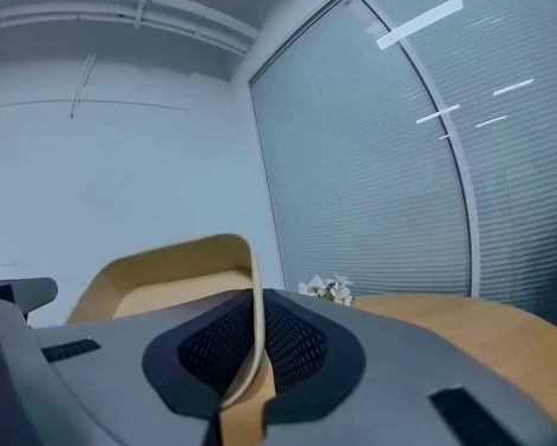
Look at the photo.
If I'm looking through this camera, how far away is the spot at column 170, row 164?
993 millimeters

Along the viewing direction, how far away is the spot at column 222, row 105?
1298 millimeters

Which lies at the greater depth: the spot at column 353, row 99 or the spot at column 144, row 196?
the spot at column 144, row 196

